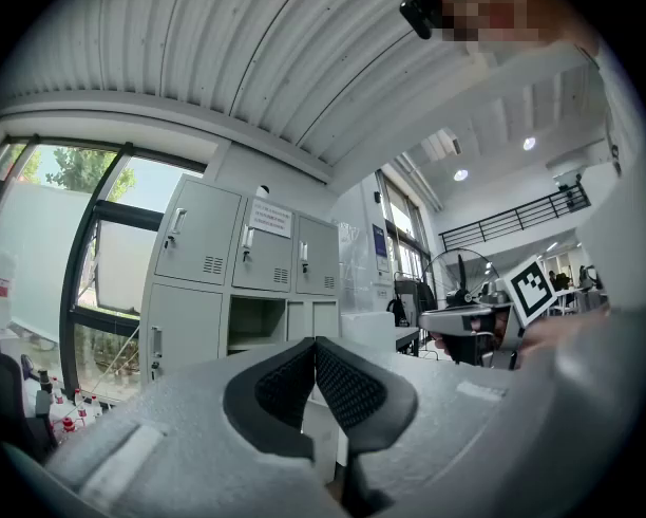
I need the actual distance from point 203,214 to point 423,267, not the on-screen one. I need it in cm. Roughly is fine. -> 504 cm.
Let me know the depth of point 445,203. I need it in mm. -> 5312 mm.
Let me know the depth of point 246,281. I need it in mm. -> 602 mm.
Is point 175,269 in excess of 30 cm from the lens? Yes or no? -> Yes.
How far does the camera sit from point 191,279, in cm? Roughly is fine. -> 48 cm.
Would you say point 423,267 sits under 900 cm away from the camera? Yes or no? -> Yes.
